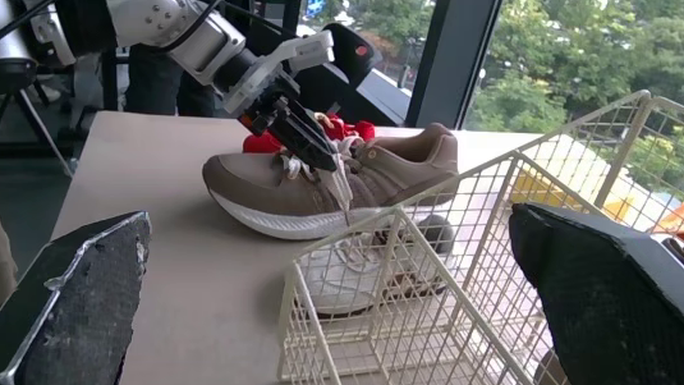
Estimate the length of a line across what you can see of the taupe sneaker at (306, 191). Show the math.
Actual size ≈ 23.2 cm
Endpoints: (219, 204), (457, 169)
Size in pixels = √((457 − 219)² + (204 − 169)²) = 241 px
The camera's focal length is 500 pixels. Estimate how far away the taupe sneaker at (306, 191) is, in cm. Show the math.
Depth = focal length × actual size ÷ size in pixels = 500 × 23.2 ÷ 241 = 48.1 cm
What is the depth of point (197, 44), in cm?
44.2
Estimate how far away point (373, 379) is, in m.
0.356
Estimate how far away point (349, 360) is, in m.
0.368
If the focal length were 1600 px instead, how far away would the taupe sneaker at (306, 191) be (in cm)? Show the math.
Depth = focal length × actual size ÷ size in pixels = 1600 × 23.2 ÷ 241 = 154.0 cm
